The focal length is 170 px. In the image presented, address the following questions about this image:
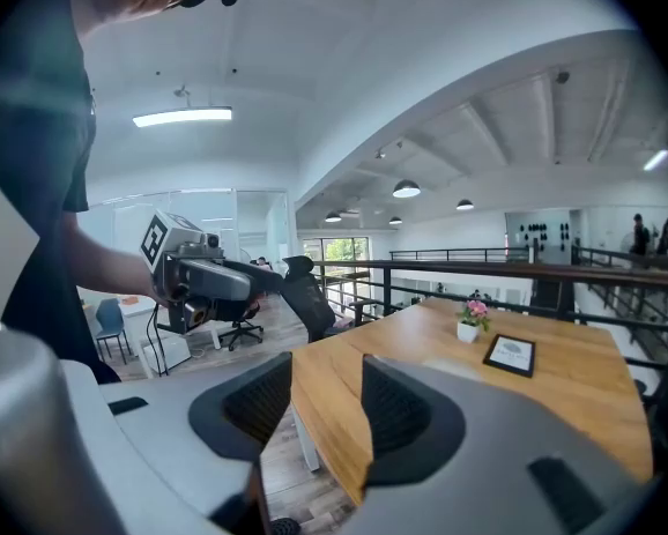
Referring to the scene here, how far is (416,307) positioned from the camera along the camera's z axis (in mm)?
898

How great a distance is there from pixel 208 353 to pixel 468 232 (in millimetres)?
6830

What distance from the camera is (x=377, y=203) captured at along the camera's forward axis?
615.6 cm

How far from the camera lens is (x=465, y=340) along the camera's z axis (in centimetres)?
51.3

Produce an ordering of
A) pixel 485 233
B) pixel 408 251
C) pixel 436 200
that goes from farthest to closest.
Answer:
pixel 408 251 > pixel 436 200 > pixel 485 233

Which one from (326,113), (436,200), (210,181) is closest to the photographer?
(326,113)

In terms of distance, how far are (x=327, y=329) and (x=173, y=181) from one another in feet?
10.64

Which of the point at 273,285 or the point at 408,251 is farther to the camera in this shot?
the point at 408,251

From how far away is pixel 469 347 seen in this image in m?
0.47

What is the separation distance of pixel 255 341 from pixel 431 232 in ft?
20.33

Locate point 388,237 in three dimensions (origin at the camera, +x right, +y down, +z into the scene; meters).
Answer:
(2.266, -1.243, 7.028)

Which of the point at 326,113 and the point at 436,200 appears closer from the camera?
the point at 326,113

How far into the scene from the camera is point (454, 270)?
984 mm

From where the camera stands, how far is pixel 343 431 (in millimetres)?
264

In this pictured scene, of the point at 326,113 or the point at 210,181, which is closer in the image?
the point at 326,113

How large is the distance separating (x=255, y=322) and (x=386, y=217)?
580.6cm

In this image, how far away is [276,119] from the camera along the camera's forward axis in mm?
2313

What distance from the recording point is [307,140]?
249.1cm

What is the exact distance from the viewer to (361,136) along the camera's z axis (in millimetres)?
1477

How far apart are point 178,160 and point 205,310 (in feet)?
11.48

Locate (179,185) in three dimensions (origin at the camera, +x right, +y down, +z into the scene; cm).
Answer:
(-247.4, -135.4, 210.3)

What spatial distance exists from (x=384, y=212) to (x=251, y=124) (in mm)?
5319

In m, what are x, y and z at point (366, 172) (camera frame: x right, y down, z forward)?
(0.897, -2.543, 4.357)
